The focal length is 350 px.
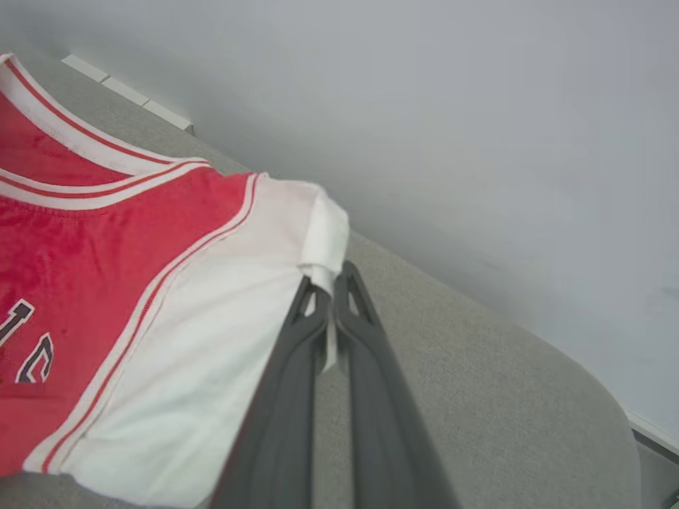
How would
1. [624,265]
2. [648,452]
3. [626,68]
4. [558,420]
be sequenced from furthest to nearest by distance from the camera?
[648,452]
[624,265]
[558,420]
[626,68]

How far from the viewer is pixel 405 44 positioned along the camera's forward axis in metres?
0.319

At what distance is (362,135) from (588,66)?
0.226 metres

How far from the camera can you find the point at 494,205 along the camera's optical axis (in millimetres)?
420

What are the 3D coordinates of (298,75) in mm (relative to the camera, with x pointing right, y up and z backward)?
(-46, 206, -389)

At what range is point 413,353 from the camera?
0.984 ft

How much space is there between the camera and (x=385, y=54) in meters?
0.333

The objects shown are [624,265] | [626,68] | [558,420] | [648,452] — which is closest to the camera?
[626,68]

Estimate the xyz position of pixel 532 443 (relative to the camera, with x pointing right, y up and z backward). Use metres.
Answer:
(0.167, -0.164, -0.299)

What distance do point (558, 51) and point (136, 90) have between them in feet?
1.855

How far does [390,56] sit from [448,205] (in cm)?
19.6

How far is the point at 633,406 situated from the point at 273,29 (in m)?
0.861

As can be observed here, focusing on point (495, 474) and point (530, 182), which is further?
point (530, 182)

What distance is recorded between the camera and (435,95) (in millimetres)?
346

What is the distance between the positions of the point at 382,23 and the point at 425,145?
0.133 m

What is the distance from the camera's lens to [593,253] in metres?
0.413

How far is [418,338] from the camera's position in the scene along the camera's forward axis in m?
0.310

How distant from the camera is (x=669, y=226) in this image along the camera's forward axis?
1.141 feet

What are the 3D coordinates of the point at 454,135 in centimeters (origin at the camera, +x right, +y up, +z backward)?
(12.3, 12.8, -37.0)

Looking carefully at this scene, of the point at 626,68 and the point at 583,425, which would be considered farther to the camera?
the point at 583,425

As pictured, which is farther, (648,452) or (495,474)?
(648,452)

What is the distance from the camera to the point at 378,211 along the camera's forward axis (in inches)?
20.21

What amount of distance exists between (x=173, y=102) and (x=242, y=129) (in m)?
0.123
